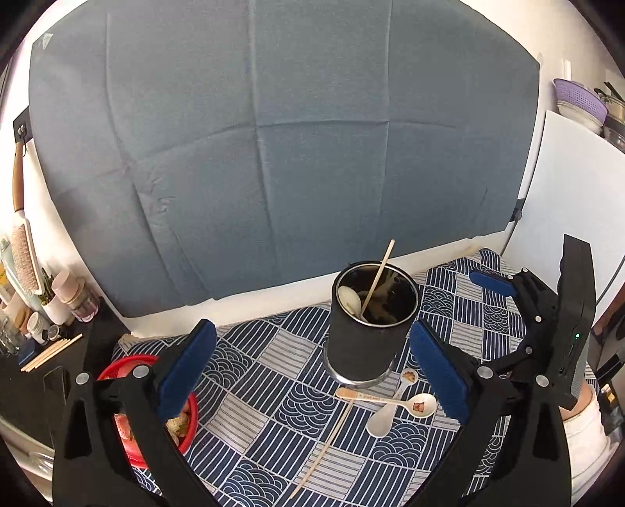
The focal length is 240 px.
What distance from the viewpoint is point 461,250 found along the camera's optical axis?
56.1cm

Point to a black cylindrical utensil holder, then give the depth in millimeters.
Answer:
(365, 339), 243 millimeters

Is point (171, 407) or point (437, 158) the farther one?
point (437, 158)

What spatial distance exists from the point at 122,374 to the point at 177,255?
0.718 feet

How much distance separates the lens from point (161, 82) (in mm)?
199

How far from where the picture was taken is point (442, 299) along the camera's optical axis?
1.463 feet

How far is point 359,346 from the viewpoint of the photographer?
255 mm

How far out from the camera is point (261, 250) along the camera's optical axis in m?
0.410

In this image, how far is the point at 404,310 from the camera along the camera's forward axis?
0.284m

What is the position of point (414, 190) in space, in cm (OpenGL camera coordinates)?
(19.9, 12.4, -42.5)

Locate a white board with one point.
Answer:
(566, 195)

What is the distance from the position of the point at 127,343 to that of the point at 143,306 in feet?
0.295

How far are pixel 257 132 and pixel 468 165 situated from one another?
0.449m

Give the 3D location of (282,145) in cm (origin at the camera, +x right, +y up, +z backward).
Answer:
(-4.1, 15.0, -30.8)

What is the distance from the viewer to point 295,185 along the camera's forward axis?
353mm

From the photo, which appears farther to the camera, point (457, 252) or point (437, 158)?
point (457, 252)

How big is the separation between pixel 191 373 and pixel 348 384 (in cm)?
30.2

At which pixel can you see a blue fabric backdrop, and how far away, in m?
[274,156], 0.314 m

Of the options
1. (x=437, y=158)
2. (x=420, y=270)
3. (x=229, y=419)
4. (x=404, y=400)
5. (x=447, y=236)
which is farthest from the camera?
(x=447, y=236)

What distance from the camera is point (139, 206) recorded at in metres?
0.291
